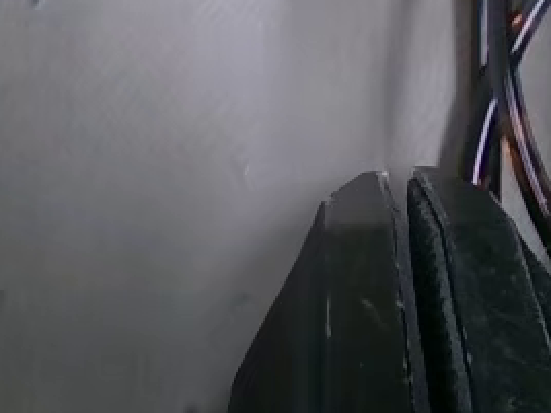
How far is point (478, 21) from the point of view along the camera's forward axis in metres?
0.101

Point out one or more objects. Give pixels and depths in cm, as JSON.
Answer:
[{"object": "raised lid", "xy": [118, 103], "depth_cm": 9.2}]

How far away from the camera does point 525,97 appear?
0.106 metres

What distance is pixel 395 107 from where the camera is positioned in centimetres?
10.6

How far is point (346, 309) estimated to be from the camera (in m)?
0.068

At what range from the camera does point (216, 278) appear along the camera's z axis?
0.330 feet

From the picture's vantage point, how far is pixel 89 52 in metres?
0.088

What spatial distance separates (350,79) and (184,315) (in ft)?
0.123

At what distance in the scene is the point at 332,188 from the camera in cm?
10.7

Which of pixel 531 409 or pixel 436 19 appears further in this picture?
pixel 436 19

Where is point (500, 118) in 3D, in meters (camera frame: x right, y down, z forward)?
(0.028, -0.011, 0.098)

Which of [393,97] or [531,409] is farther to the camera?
[393,97]

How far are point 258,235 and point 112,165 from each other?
0.023 m

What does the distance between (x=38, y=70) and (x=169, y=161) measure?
0.021 metres

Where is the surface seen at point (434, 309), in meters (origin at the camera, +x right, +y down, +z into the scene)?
(0.013, 0.008, 0.067)

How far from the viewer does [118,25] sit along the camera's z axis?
0.092 m

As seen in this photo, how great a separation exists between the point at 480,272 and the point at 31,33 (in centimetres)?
4.8
